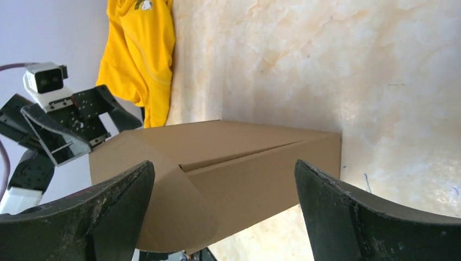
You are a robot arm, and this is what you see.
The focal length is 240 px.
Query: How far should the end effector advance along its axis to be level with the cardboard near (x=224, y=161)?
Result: Approx. 1.5 cm.
